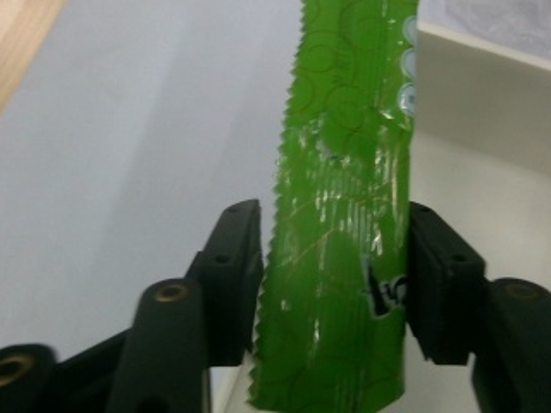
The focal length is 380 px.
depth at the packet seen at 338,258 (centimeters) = 8.0
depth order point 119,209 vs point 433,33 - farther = point 119,209
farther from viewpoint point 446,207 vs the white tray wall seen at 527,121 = point 446,207
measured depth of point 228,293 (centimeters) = 7.4
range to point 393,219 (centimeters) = 8.3
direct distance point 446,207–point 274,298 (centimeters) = 16.7
